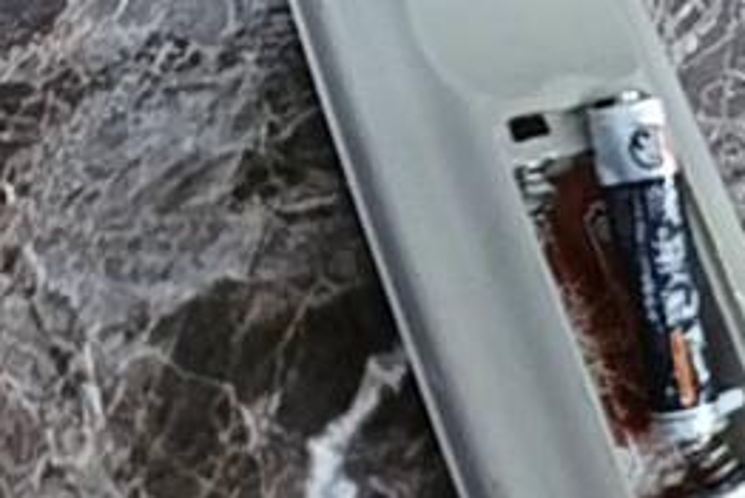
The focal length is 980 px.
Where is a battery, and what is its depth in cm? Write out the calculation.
Location: (635, 152)
Endpoints: (625, 94), (705, 447)
Span in pixels = sqrt((705 - 625)**2 + (447 - 94)**2) = 362 px
Real span ~ 4.4 cm
Distance from the camera = focal length * real span / span in pixels = 980 * 4.4 / 362 = 11.9 cm
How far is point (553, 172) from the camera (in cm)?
11.8
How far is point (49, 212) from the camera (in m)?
0.114
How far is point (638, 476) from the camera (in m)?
0.108
